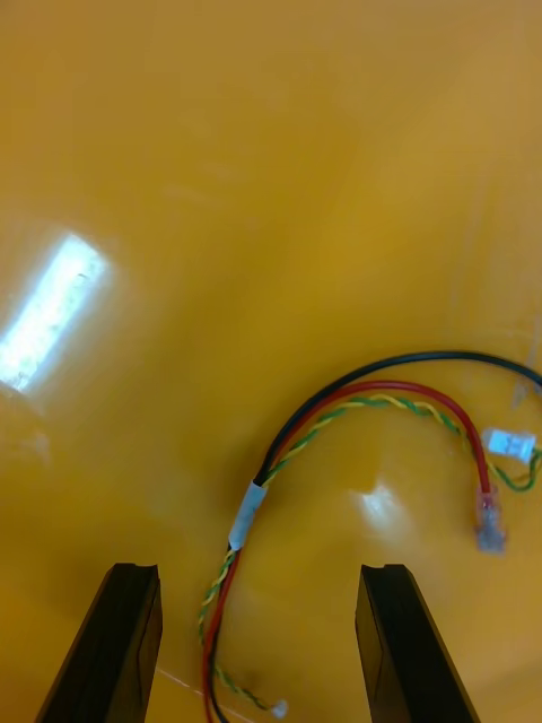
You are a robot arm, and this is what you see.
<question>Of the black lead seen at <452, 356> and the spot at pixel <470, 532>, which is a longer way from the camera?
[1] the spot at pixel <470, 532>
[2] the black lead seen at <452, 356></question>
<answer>[1]</answer>
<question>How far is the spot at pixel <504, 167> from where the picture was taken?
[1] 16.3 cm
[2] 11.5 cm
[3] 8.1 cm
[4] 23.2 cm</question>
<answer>[3]</answer>
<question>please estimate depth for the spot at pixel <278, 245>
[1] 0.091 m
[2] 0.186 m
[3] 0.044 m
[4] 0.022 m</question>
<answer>[1]</answer>
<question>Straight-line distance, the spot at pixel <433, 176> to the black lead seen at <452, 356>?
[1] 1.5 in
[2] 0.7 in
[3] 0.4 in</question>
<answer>[1]</answer>
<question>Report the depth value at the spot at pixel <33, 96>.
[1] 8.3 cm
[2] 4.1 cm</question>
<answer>[1]</answer>
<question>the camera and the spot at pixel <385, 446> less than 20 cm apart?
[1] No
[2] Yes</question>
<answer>[2]</answer>
